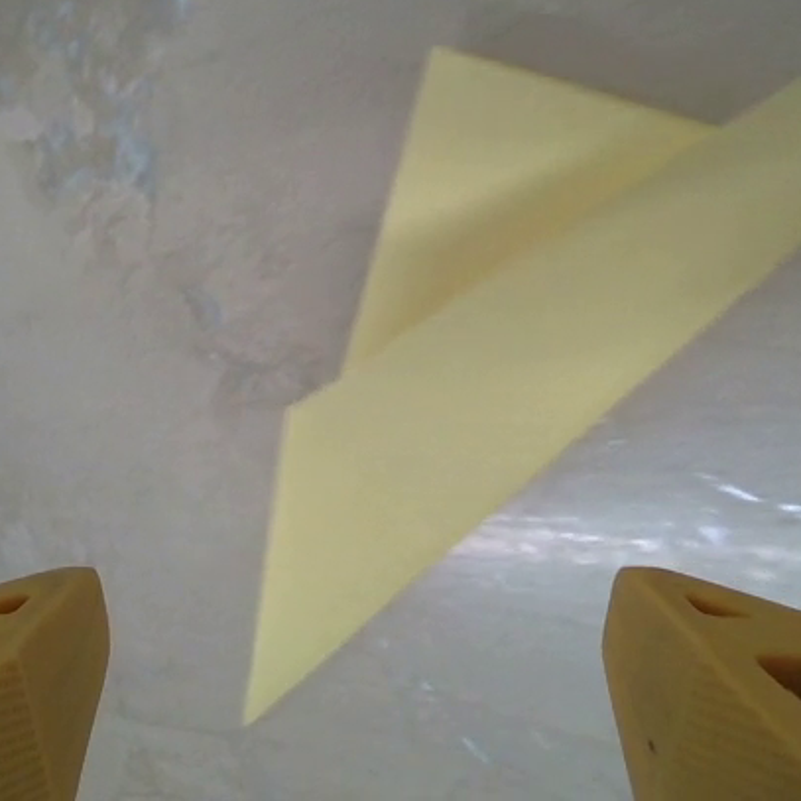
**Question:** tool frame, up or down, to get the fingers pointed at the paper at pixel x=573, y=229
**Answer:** Up.

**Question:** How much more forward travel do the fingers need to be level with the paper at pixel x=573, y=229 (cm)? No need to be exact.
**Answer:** 8 centimeters.

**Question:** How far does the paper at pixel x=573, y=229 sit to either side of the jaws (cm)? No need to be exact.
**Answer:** 4 centimeters right.

